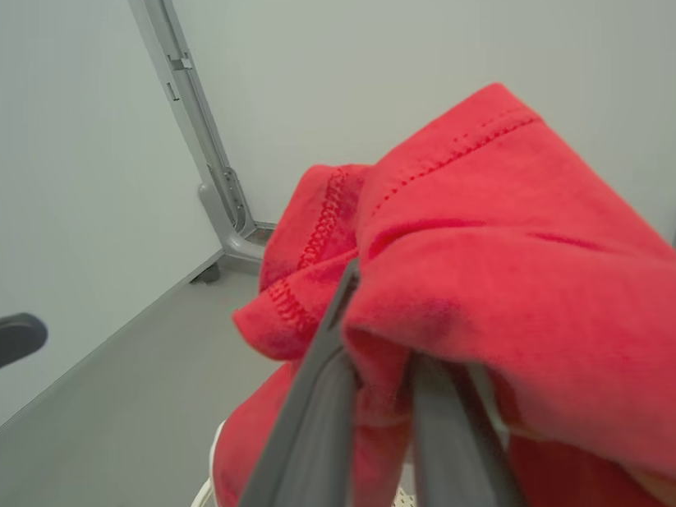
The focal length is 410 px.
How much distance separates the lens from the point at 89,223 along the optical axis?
767 millimetres

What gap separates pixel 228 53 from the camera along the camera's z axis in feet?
2.799

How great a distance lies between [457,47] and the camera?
0.625 m

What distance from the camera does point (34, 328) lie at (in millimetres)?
131

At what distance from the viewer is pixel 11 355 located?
13.6 cm

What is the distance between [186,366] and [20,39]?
63.5 cm

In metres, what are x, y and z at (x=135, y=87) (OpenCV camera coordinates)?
(-0.387, -0.319, 0.785)

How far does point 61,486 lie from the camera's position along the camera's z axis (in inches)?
27.62

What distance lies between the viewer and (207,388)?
80.2 centimetres

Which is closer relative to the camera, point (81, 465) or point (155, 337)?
point (81, 465)

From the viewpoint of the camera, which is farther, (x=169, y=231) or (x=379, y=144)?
(x=169, y=231)

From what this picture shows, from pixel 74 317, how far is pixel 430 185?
860mm

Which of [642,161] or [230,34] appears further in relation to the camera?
[230,34]

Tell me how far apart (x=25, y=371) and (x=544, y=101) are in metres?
0.971

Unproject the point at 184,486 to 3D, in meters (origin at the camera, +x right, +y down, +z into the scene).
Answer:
(-0.236, 0.361, 0.649)

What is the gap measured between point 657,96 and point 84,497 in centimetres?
107.1

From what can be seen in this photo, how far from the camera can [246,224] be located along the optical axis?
1.130 m
